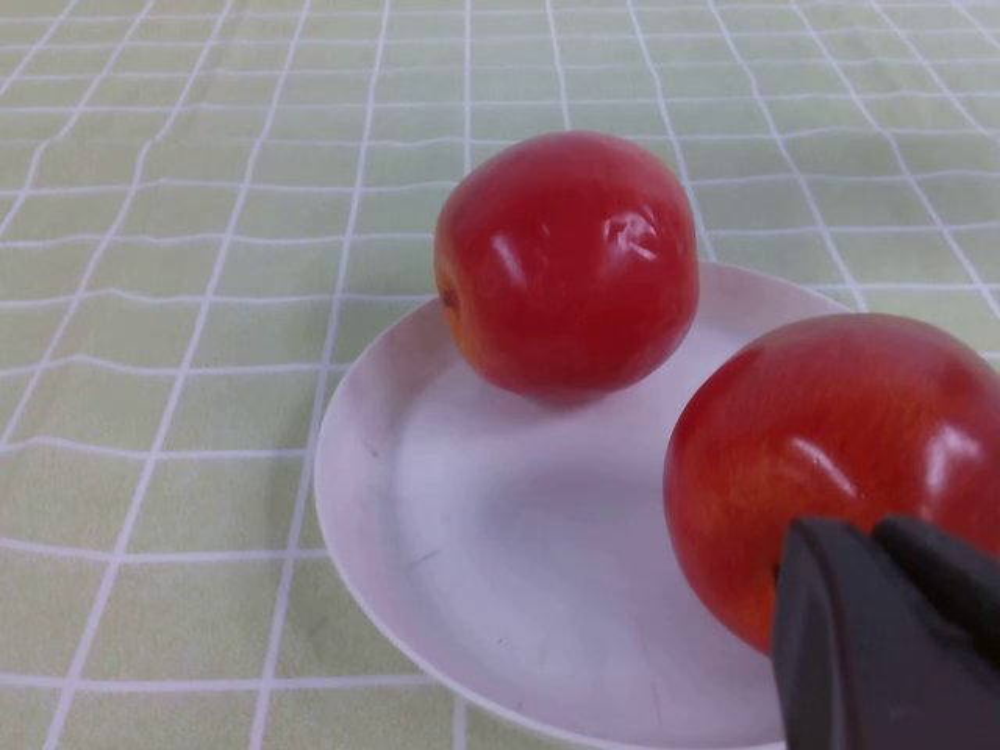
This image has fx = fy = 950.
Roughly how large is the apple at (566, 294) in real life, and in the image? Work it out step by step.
Real span: about 7.6 cm
Opposite edges: (566, 132), (566, 399)
Span in the image = 399 - 132 = 267 px
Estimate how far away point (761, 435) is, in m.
0.192
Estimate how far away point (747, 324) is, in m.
0.328
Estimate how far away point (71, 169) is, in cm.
43.0
